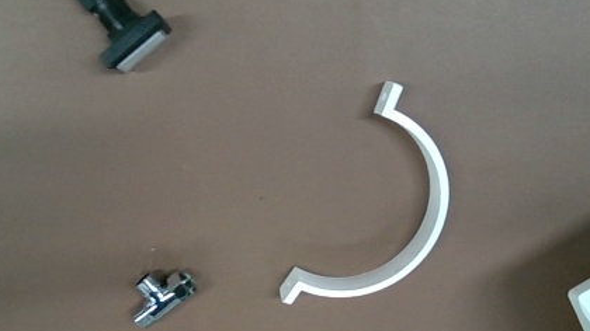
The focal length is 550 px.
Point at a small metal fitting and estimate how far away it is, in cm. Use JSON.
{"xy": [165, 295], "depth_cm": 45.0}
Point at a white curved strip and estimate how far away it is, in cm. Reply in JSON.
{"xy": [368, 282], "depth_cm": 45.4}
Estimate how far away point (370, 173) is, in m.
0.438
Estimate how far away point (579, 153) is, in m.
0.441
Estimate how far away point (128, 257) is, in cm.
45.2
